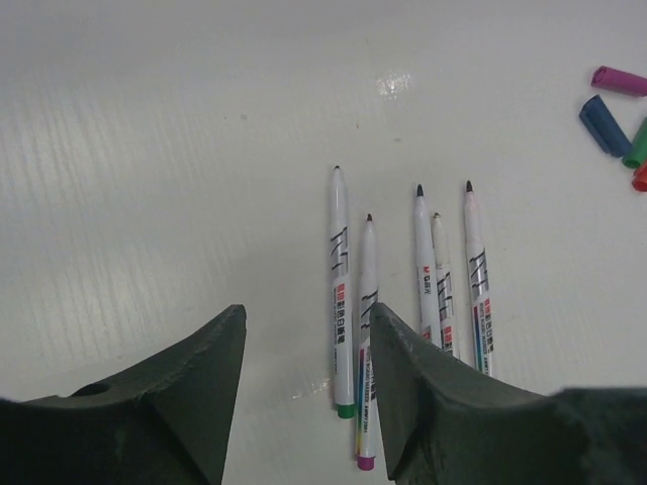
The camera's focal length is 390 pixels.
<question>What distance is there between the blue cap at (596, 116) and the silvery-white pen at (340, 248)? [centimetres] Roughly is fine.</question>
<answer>18</answer>
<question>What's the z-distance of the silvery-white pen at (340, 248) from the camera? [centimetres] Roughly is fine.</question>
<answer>21</answer>
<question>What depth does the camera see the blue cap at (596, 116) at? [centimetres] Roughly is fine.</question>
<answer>24</answer>
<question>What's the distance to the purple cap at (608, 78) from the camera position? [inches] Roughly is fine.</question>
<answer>10</answer>
